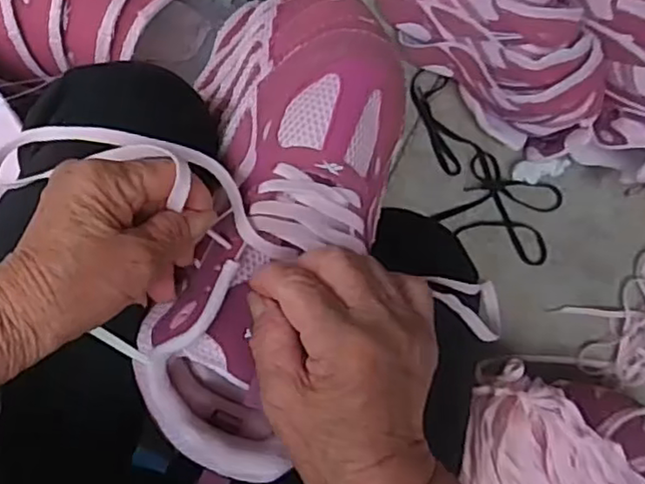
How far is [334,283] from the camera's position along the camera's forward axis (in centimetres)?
30.0

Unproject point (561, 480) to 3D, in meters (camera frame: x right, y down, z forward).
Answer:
(0.222, 0.230, 0.736)

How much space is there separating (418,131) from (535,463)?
39.4cm

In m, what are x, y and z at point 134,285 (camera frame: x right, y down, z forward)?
(-0.082, 0.018, 0.270)

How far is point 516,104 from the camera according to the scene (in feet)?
2.502

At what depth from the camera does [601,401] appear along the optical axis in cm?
84.1

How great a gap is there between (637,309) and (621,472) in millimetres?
248

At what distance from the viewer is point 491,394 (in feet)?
2.323

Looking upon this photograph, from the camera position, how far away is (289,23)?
1.398ft

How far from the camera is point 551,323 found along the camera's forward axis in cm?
93.3

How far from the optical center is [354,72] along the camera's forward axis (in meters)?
0.364

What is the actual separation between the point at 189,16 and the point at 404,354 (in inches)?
20.14

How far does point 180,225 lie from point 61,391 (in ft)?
0.669

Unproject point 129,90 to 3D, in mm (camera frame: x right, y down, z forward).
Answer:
(-123, -96, 390)

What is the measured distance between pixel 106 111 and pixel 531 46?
517 millimetres

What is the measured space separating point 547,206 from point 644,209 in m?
0.120

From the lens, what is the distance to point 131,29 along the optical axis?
0.542 meters

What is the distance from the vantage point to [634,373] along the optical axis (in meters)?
0.938
